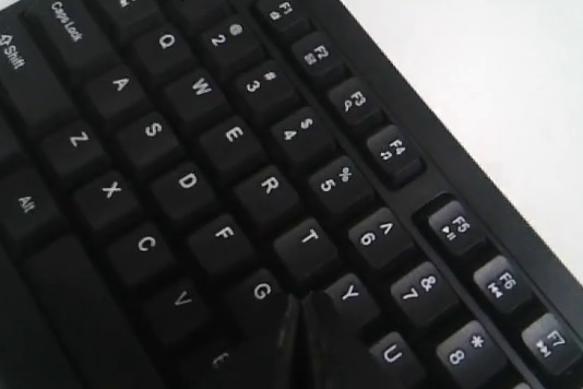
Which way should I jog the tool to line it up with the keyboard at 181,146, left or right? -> left
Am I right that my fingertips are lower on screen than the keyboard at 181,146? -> yes
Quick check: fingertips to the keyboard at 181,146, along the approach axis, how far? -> 2.1 in
